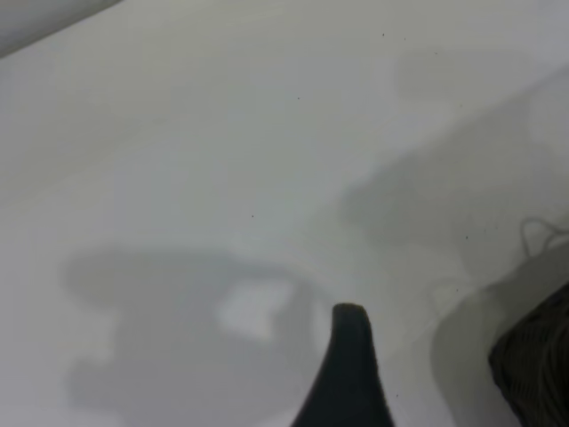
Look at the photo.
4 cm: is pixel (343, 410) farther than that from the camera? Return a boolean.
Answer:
true
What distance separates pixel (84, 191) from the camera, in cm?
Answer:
about 27.7 cm
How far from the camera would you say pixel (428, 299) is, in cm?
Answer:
about 28.6 cm
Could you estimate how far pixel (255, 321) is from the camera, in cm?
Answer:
about 27.2 cm
